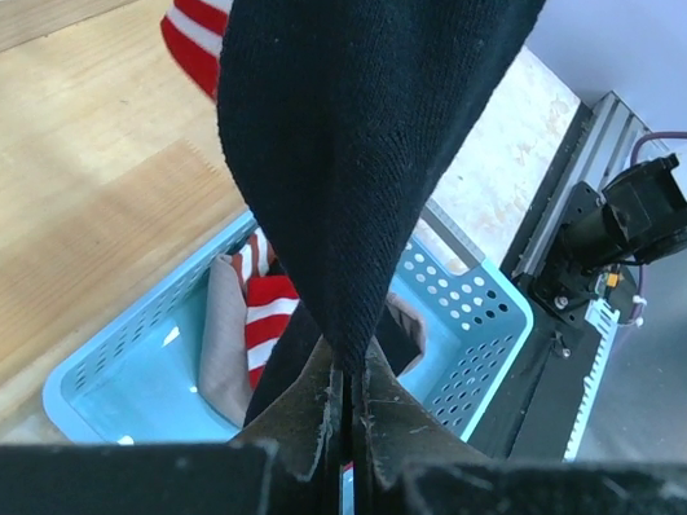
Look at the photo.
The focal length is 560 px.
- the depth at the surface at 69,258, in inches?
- 15.0 inches
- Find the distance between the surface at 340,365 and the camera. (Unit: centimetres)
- 11.3 centimetres
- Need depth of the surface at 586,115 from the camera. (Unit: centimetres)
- 76.4 centimetres
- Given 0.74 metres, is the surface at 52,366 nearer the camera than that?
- Yes
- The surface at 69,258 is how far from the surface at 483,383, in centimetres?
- 30.6 centimetres
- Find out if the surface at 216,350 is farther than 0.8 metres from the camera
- No
